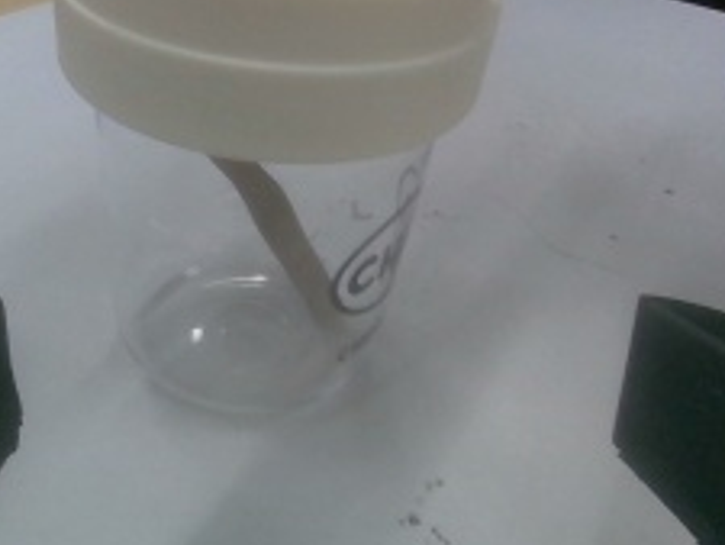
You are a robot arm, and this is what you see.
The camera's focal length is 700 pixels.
The point at (140, 59) — depth? Answer in cm.
Answer:
10.7
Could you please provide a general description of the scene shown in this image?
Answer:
A clear container with a cream-coloured lid and a grey printed logo stands on a white surface that bears a few dark marks. A flat, brownish-grey strip is visible slanting down beneath the lid. Dark gripper fingers appear at the left and right edges of the image.
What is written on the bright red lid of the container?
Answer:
The lid is not bright red but cream-coloured, and no writing is visible on it.
i need the depth for the point at (153, 120)
Answer in cm.
Answer:
11.2
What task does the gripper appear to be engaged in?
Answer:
Possibly approaching the lidded container to grasp it.
Give the depth of the cup at pixel (272, 291) relative to the camera. Answer in cm.
Answer:
14.9
